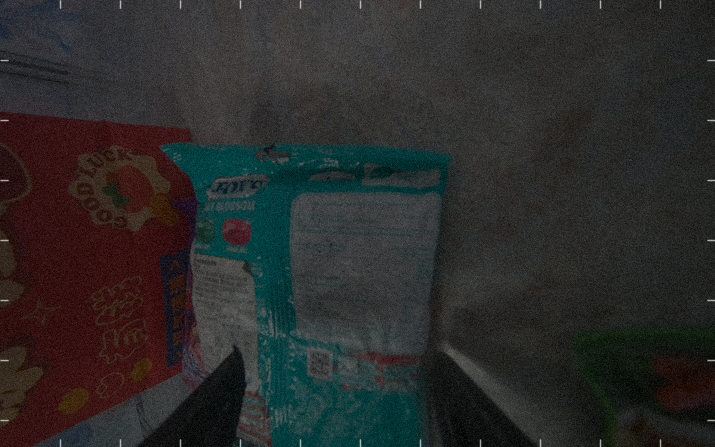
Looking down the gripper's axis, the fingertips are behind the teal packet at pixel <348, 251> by 1.1 cm.
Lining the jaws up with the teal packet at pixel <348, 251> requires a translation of 0.5 cm right and 4.1 cm up.
